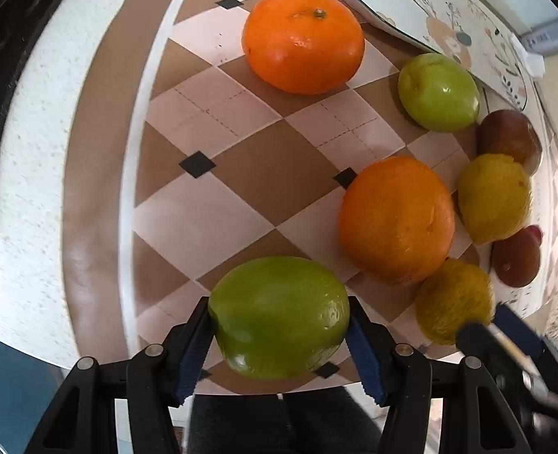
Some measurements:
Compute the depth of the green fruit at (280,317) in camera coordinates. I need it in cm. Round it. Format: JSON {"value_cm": 8}
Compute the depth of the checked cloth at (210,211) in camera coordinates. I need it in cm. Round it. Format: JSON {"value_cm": 13}
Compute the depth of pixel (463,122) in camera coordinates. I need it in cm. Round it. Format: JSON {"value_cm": 11}
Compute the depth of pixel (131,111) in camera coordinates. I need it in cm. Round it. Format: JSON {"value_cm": 11}
